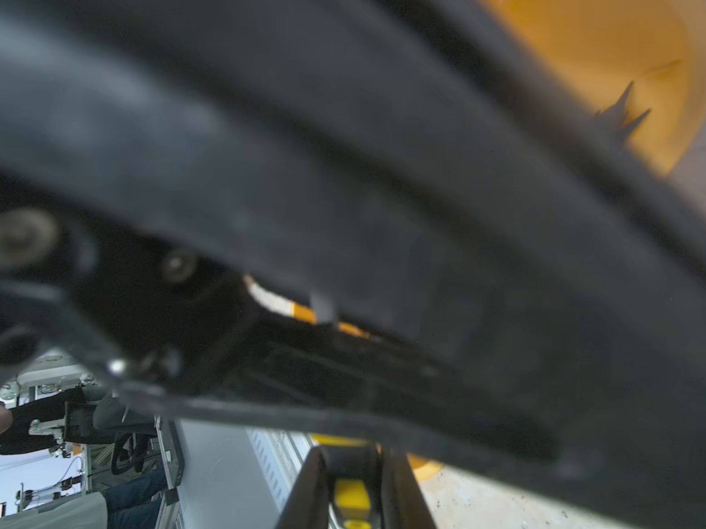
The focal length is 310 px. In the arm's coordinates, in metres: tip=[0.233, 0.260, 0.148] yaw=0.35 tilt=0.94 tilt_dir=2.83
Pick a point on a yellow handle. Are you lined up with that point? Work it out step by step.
Yellow handle: pixel (350, 499)
Going straight down, the gripper lands at: (517, 369)
Offset right in the picture ≈ 0.011 m, after correcting for the viewing angle (in raw pixels, the point is left of the landing spot)
Offset up in the picture ≈ -0.006 m
Picture right, in the arm's axes = (cos(yaw), sin(yaw)) = (cos(0.35), sin(0.35)) = (0.939, 0.343)
Picture up, in the arm's axes = (-sin(yaw), cos(yaw)) = (-0.343, 0.939)
Move = offset right × picture right + offset up × picture up = 0.011 × (0.939, 0.343) + (-0.006) × (-0.343, 0.939) = (0.012, -0.002) m
Target = tip + move = (0.233, 0.260) + (0.012, -0.002) = (0.245, 0.258) m
Distance to move = √(0.012² + (-0.002)²) = 0.012 m
Lined up (within 0.02 m)? 0.012 < 0.02, so yes
